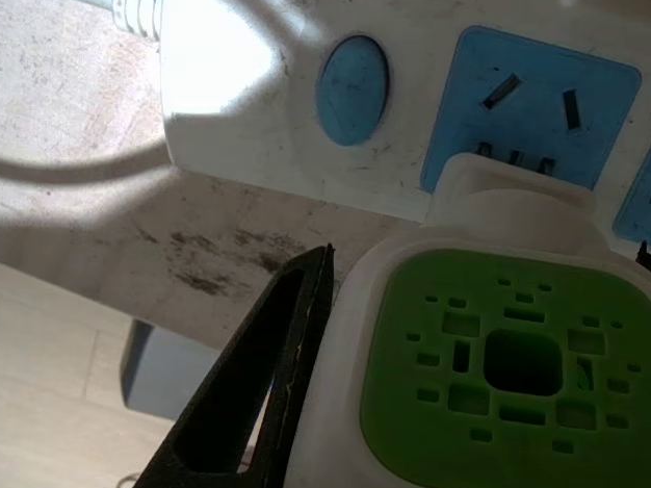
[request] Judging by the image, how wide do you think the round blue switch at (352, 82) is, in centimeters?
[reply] 1.3 cm.
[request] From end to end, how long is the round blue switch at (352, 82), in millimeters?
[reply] 21 mm.
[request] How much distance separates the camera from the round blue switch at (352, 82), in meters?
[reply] 0.127 m.
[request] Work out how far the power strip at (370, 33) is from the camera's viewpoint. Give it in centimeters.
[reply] 12.3 cm.
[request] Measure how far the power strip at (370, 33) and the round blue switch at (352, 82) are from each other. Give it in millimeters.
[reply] 10 mm.
